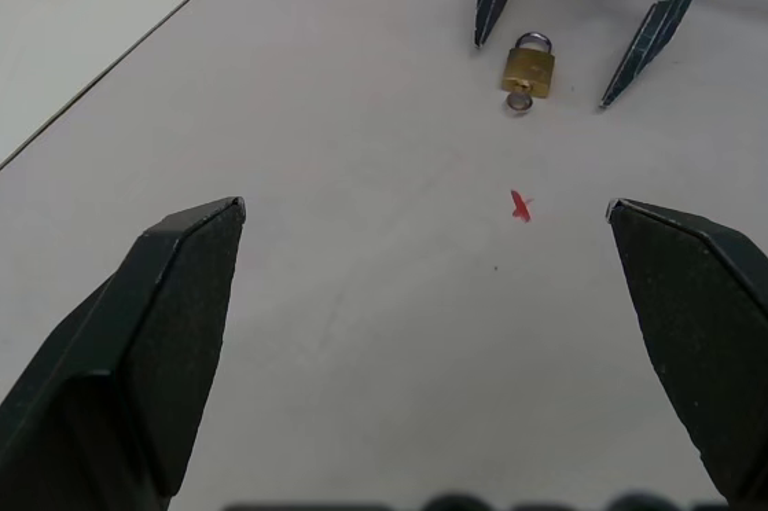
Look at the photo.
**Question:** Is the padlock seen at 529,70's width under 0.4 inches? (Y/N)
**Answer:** N

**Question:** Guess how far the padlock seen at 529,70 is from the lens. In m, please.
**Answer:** 0.261 meters

